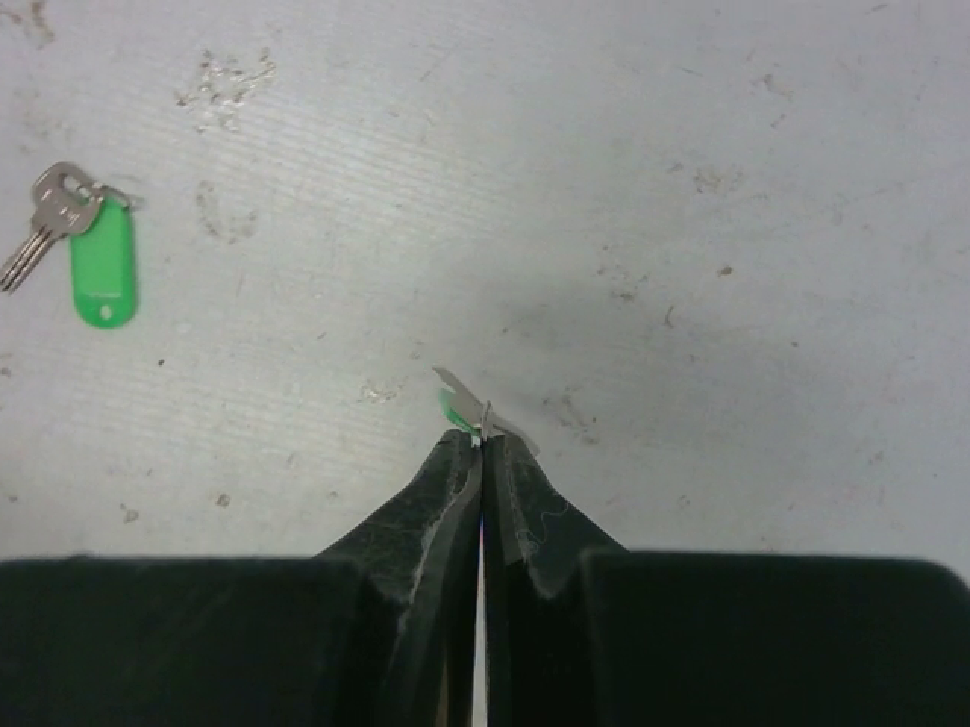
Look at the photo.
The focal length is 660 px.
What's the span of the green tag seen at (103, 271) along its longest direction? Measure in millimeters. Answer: 43 millimeters
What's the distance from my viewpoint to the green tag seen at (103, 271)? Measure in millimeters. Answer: 241 millimeters
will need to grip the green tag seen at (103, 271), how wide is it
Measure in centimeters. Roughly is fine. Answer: 2 centimeters
